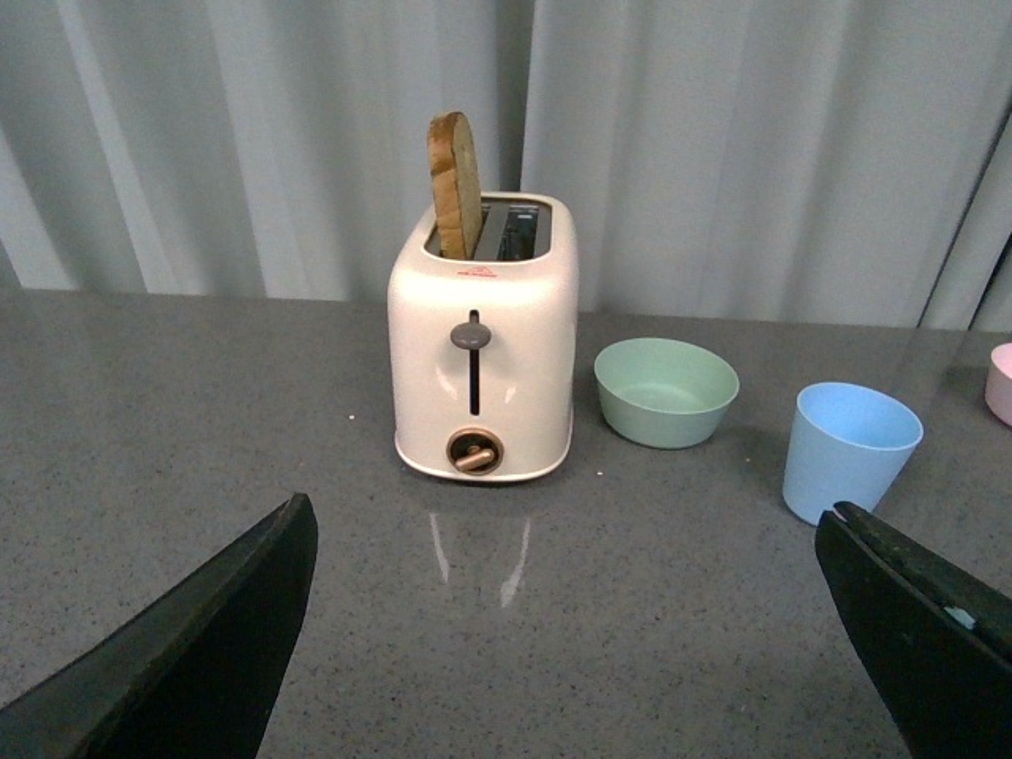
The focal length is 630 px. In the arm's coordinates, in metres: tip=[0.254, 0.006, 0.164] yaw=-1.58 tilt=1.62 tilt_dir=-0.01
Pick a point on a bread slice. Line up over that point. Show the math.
Bread slice: pixel (451, 143)
Going straight down, the gripper lands: below the image
Offset right in the image: about -0.044 m
Offset up in the image: about 0.360 m
Image right, in the arm's axes = (cos(yaw), sin(yaw)) = (cos(-1.58), sin(-1.58)) = (-0.009, -1.000)
Image up, in the arm's axes = (-sin(yaw), cos(yaw)) = (1.000, -0.009)
Move = offset right * image right + offset up * image up = -0.044 * (-0.009, -1.000) + 0.360 * (1.000, -0.009) = (0.360, 0.041) m
Goal = tip + move = (0.254, 0.006) + (0.360, 0.041) = (0.614, 0.047) m
Distance to move = sqrt(0.360^2 + 0.041^2) = 0.362 m
Lined up before the move (within 0.02 m)? 0.362 >= 0.02, so no
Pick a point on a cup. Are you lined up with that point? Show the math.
Cup: pixel (856, 462)
Going straight down, the gripper lands: below the image
Offset right in the image: about 0.219 m
Offset up in the image: about 0.249 m
Image right, in the arm's axes = (cos(yaw), sin(yaw)) = (cos(-1.58), sin(-1.58)) = (-0.009, -1.000)
Image up, in the arm's axes = (-sin(yaw), cos(yaw)) = (1.000, -0.009)
Move = offset right * image right + offset up * image up = 0.219 * (-0.009, -1.000) + 0.249 * (1.000, -0.009) = (0.247, -0.221) m
Goal = tip + move = (0.254, 0.006) + (0.247, -0.221) = (0.501, -0.215) m
Distance to move = sqrt(0.247^2 + (-0.221)^2) = 0.331 m
Lined up (within 0.02 m)? 0.331 >= 0.02, so no
